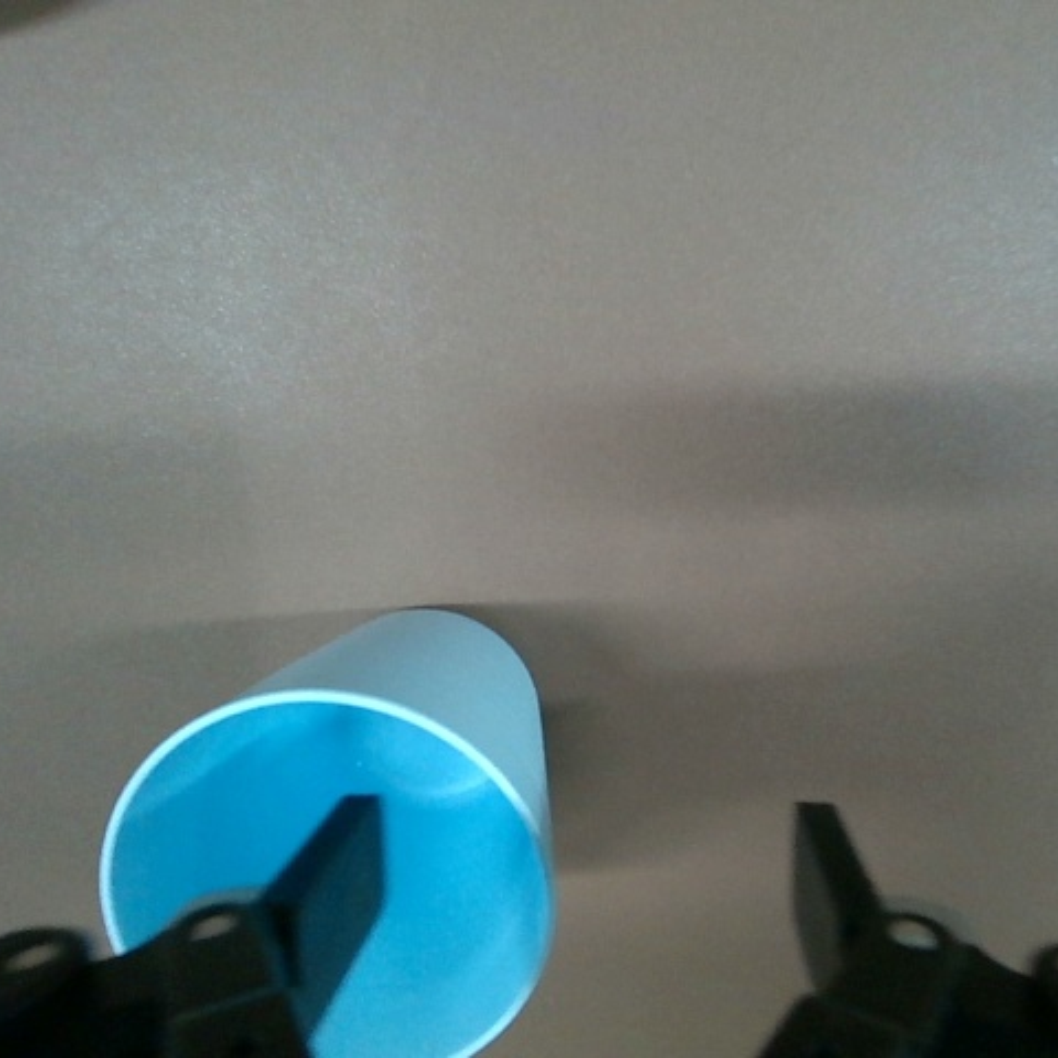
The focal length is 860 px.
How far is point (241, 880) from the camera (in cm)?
18.0
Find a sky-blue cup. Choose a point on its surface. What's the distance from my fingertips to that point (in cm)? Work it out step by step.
Where the fingertips would meet: pixel (588, 861), depth ≈ 16.4 cm
Sky-blue cup: pixel (411, 710), depth ≈ 14.0 cm
Ahead = object depth - fingertip depth = 14.0 - 16.4 = -2.4 cm
Right of the fingertips ≈ -2.8 cm
Down from the fingertips ≈ -3.4 cm
Total distance = √(ahead² + right² + down²) = √((-2.4)² + (-2.8)² + (-3.4)²) = 5.0 cm
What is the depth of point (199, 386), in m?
0.207
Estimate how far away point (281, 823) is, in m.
0.198
